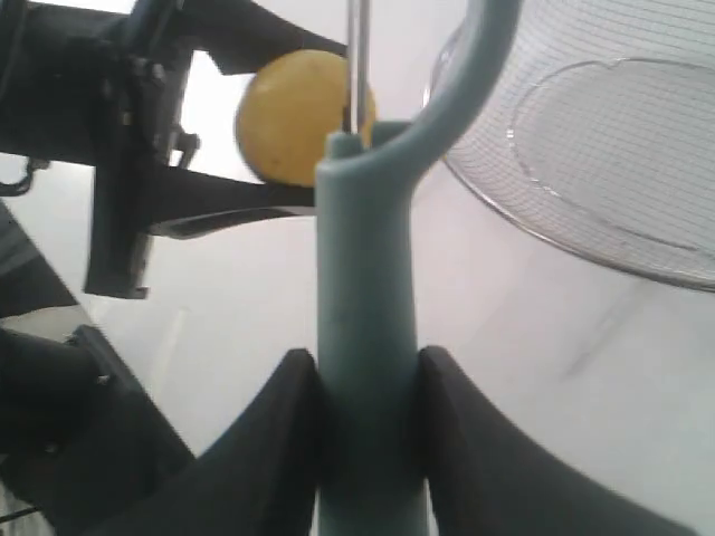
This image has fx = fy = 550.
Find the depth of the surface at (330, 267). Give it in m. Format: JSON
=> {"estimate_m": 0.10}
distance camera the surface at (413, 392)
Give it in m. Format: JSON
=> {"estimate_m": 0.10}
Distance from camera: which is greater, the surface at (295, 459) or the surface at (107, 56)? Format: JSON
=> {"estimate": "surface at (107, 56)"}
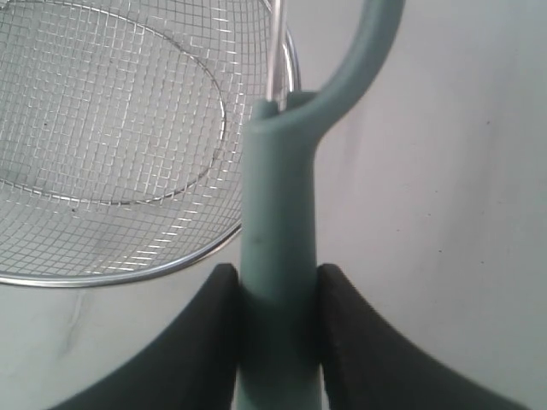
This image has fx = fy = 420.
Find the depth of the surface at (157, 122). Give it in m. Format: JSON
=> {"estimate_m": 0.28}
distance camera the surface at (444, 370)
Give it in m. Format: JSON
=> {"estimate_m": 0.06}
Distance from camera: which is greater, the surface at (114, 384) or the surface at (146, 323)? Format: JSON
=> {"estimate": "surface at (146, 323)"}
